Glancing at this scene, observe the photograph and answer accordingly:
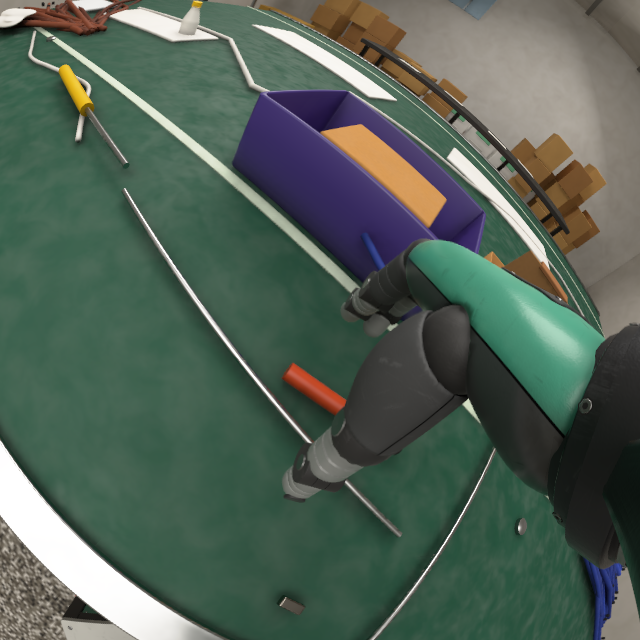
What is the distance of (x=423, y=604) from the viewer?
247 millimetres

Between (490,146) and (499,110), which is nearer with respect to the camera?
(490,146)

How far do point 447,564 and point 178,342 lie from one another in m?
0.417

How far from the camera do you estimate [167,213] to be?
330 millimetres

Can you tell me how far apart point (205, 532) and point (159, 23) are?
1.307 meters

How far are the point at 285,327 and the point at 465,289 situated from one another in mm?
261

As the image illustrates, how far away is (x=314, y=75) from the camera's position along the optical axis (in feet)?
2.741

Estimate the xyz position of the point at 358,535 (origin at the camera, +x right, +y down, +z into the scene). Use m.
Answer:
(0.040, 0.222, 0.265)

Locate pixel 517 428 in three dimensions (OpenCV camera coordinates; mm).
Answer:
(48, 26, 62)

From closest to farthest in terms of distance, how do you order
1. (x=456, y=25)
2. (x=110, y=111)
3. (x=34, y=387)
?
1. (x=34, y=387)
2. (x=110, y=111)
3. (x=456, y=25)

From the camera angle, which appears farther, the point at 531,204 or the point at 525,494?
the point at 531,204

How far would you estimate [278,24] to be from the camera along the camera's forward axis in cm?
118.4

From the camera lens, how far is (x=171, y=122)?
403 millimetres

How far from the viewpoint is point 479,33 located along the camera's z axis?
3447 millimetres

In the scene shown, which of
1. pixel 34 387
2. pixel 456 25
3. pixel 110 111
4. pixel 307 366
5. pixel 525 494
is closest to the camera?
pixel 34 387

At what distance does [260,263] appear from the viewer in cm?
36.4

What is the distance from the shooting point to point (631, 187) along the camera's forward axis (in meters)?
3.451

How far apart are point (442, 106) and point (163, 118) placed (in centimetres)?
501.8

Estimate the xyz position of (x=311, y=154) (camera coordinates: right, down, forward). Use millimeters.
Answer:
(-10, -203, 345)

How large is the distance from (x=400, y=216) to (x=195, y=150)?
1.048ft

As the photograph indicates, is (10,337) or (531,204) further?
(531,204)

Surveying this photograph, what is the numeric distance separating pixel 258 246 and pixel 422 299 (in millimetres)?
290

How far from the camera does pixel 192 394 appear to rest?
0.852 feet
